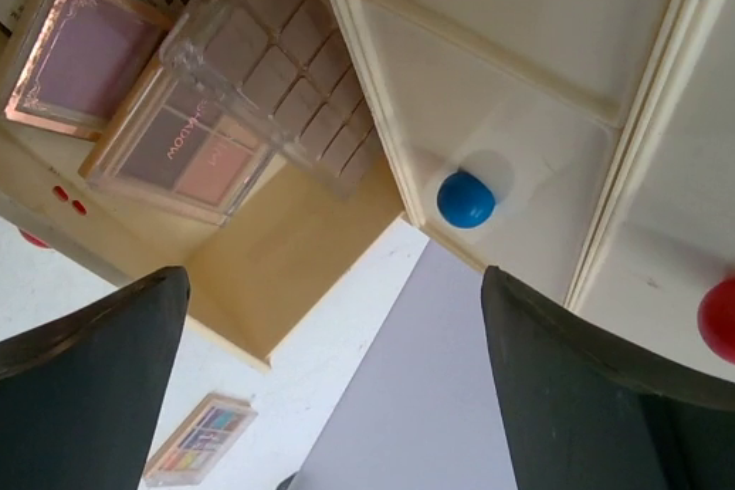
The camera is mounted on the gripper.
To fit around the square glitter palette at (172, 152), the fingers should spread 4.2 centimeters.
The direct distance between the square glitter palette at (172, 152) and the multicoloured palette at (190, 453) works out to 29.7 centimeters.
The square glitter palette at (172, 152) sits 19.1 centimeters from the camera.
